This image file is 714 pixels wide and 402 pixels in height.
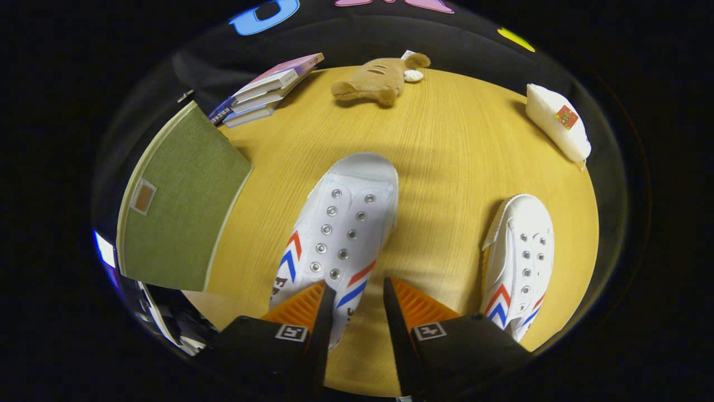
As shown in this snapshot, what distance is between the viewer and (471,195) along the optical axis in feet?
0.615

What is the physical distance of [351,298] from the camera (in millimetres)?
123

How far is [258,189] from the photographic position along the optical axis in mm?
246

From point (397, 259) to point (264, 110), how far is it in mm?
432

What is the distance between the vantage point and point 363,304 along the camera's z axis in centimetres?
15.8

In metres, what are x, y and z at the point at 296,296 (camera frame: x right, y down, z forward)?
(-0.046, 0.071, 0.109)

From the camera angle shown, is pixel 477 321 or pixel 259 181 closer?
pixel 477 321

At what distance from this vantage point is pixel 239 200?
0.808ft

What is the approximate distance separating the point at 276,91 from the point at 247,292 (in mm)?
417

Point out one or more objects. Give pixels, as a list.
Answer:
- small brown tag (143,198)

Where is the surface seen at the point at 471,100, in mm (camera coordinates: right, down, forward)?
(232, -262, 271)

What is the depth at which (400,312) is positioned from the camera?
93 mm

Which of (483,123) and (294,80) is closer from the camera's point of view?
(483,123)

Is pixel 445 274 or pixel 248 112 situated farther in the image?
pixel 248 112

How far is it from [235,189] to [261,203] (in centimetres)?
6.8

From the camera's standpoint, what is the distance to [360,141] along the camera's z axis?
0.250m

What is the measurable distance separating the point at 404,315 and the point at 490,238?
12.4 cm

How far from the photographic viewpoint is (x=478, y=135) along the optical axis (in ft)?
0.740
